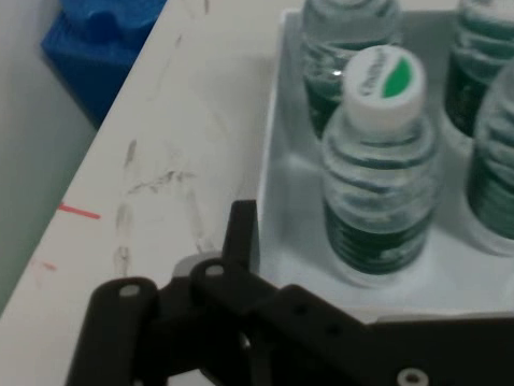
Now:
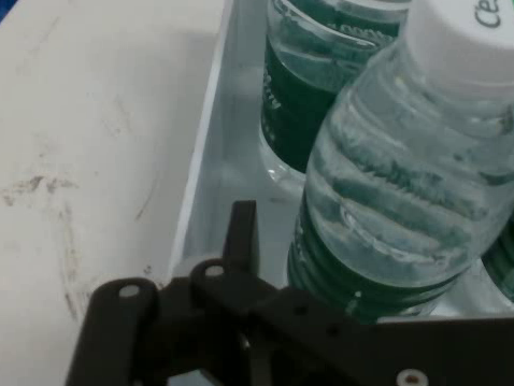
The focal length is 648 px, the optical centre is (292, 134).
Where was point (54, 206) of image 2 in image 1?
[183, 191]
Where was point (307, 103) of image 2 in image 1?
[333, 111]
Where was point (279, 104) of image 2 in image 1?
[316, 112]
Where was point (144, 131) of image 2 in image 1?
[235, 134]
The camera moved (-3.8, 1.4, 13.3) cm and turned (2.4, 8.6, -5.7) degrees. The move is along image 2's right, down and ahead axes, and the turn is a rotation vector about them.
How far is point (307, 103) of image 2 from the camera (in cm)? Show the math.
In image 1: (333, 111)
Lens distortion: small
Without the rotation = (333, 111) rotated by (-2.4, -8.6, 5.7) degrees = (236, 137)
Disparity in x = 236 - 307 = -71 px
Pixels from centre = 236 - 292 = -56 px
Depth = (focal length · move right - pixels from centre · move ahead) / disparity = (648 · (-3.8) - (-56) · 13.3) / (-71) = (-2462.4 - (-744.8)) / (-71) = -1717.6 / (-71) = 24.2 cm
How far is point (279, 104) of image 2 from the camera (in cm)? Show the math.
In image 1: (316, 112)
Lens distortion: small
Without the rotation = (316, 112) rotated by (-2.4, -8.6, 5.7) degrees = (219, 137)
Disparity in x = 219 - 279 = -60 px
Pixels from centre = 219 - 292 = -73 px
Depth = (focal length · move right - pixels from centre · move ahead) / disparity = (648 · (-3.8) - (-73) · 13.3) / (-60) = (-2462.4 - (-970.9)) / (-60) = -1491.5 / (-60) = 24.9 cm
